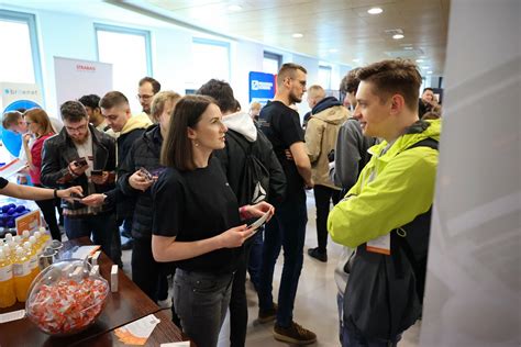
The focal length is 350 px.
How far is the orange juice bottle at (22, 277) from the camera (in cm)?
130.0
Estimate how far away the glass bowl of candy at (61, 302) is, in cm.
109.7
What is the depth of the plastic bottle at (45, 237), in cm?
155.5
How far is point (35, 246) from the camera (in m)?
1.424
